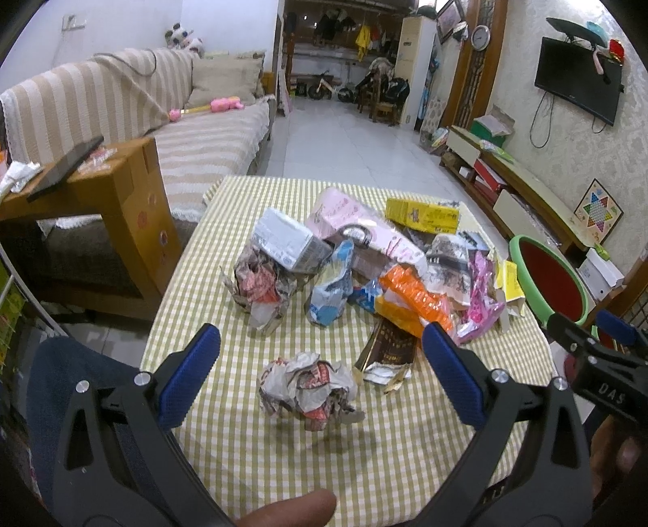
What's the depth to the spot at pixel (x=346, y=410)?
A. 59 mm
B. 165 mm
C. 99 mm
B
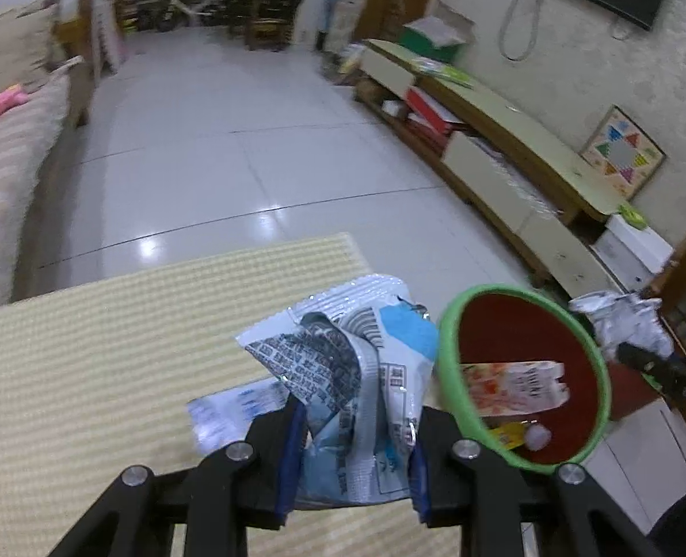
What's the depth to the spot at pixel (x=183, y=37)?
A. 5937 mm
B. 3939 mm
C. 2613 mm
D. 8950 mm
C
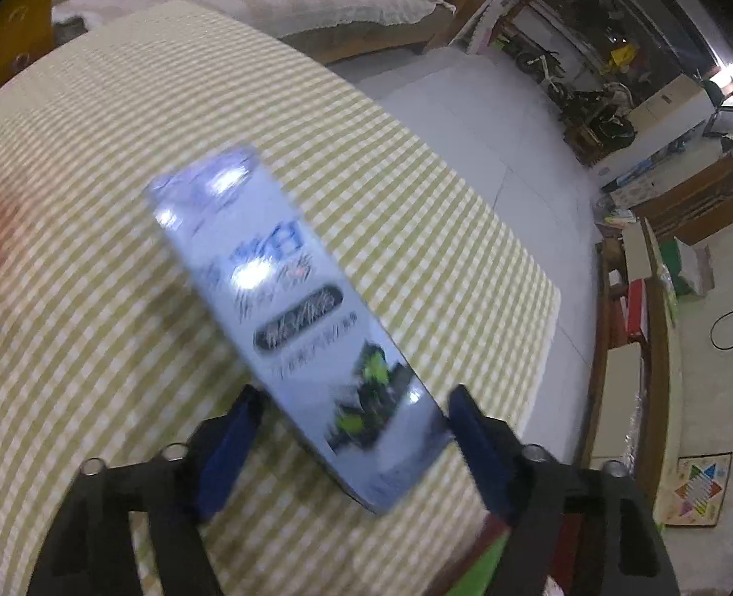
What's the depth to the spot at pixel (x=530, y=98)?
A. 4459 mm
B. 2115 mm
B
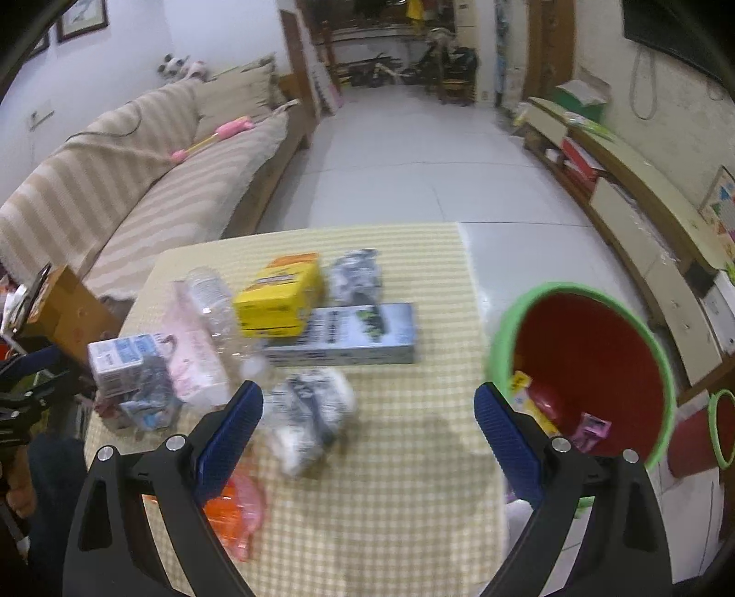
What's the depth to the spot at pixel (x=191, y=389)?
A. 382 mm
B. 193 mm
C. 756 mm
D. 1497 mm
B
